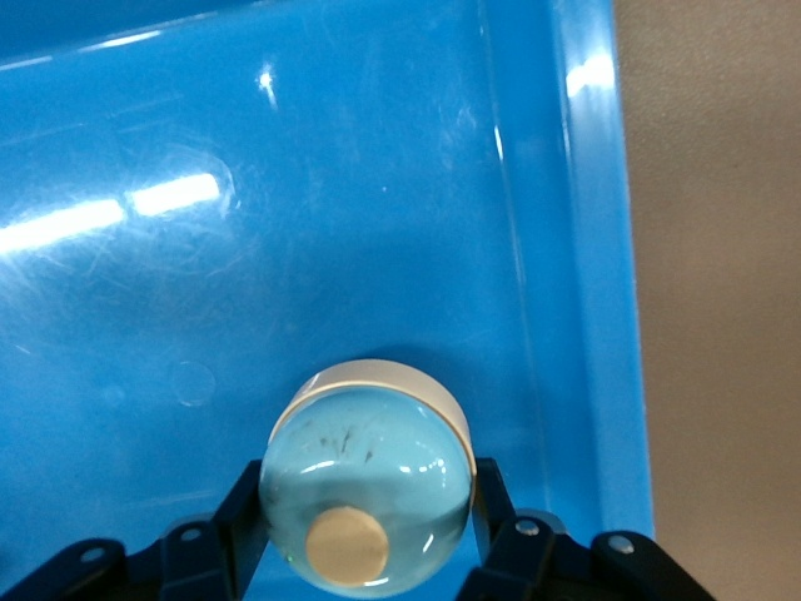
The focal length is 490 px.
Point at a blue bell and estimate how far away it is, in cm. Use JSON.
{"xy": [364, 487], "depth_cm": 11.6}
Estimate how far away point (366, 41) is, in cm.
13.8
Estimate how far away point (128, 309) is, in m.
0.160
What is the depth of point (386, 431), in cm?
12.0
